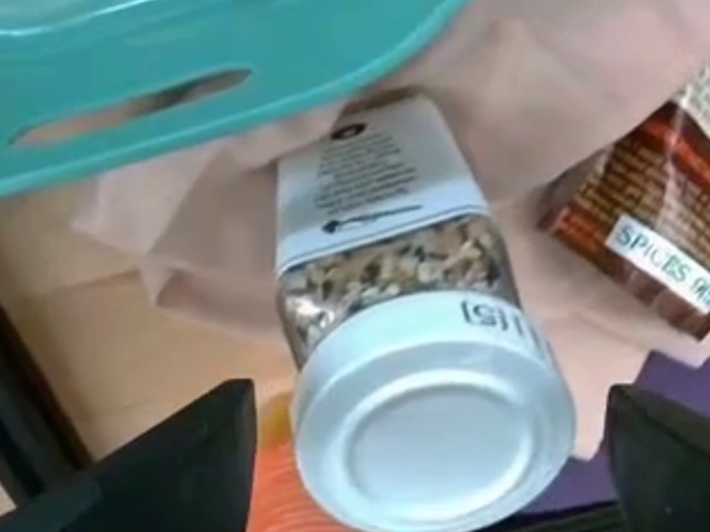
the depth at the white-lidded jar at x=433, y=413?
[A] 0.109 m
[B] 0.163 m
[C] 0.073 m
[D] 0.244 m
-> [A]
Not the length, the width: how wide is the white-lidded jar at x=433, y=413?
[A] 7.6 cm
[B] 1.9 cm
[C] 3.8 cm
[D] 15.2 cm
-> [C]
